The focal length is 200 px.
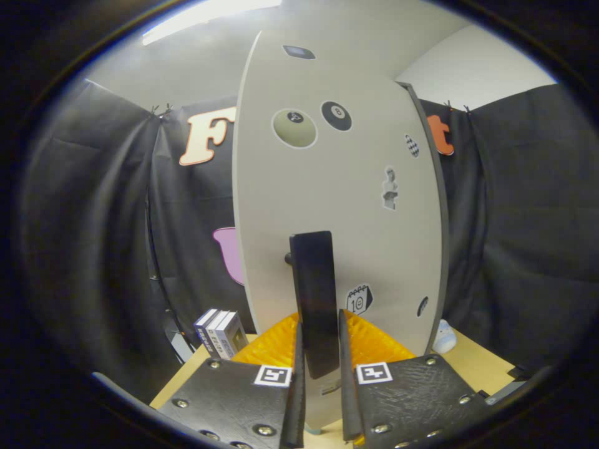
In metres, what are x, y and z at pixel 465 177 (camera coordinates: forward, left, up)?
(0.668, -0.729, 0.257)

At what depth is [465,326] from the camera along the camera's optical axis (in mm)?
675

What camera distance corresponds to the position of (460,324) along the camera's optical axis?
691 mm

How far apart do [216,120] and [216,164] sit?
21.6 centimetres

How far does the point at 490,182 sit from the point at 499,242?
336mm

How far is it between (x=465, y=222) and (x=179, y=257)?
120.7 cm

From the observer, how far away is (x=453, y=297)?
70.0cm

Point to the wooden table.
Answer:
[485,358]

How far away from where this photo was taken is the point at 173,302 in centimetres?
74.5

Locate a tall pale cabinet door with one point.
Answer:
[338,187]

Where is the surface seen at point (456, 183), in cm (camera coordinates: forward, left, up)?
(69.8, -68.8, 22.5)

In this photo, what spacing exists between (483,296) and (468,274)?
0.574ft

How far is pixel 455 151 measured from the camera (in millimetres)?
681

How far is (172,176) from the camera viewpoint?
70.3cm

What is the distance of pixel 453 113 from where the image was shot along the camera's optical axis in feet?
2.150

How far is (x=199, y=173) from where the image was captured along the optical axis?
2.261 feet
